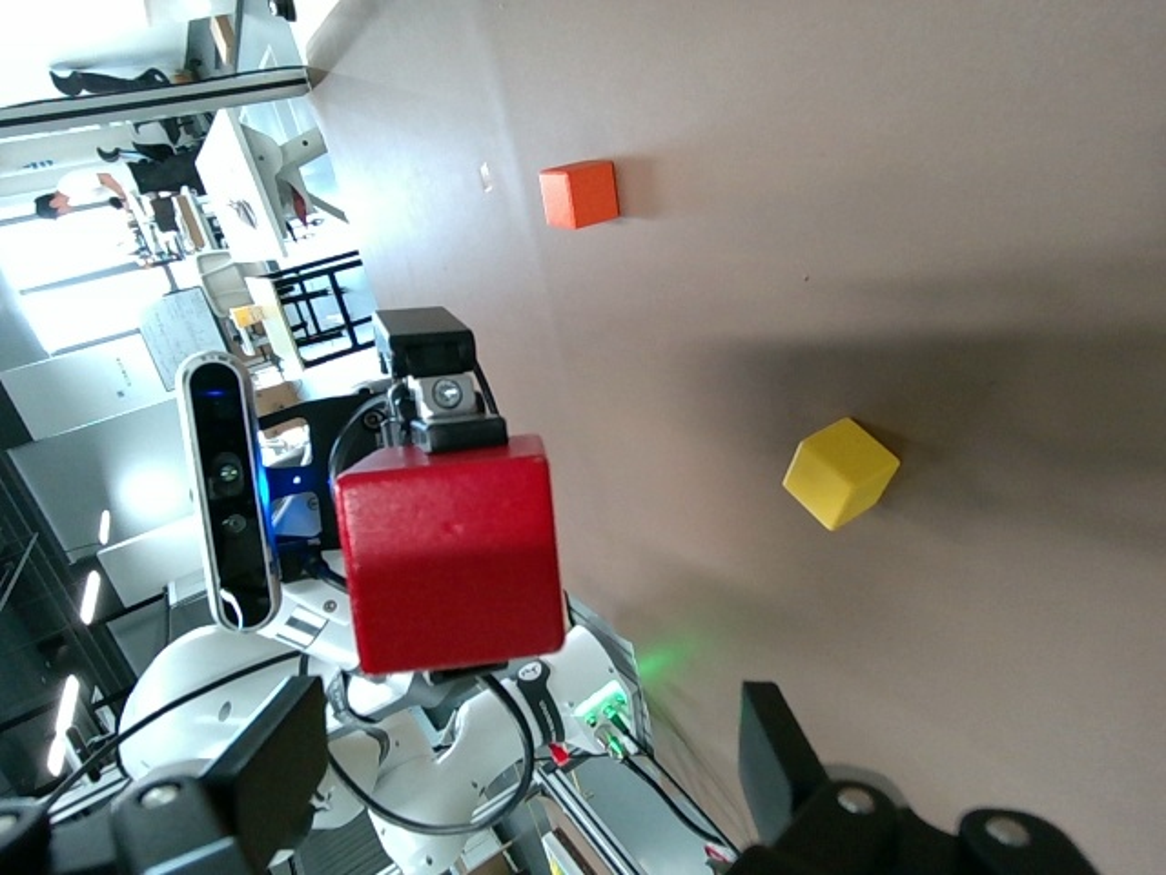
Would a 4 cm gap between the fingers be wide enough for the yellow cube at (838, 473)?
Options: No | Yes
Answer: No
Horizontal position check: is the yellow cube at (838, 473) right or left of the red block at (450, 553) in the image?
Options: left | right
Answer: right
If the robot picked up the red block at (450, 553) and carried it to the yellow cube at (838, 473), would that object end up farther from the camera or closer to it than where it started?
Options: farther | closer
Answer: farther
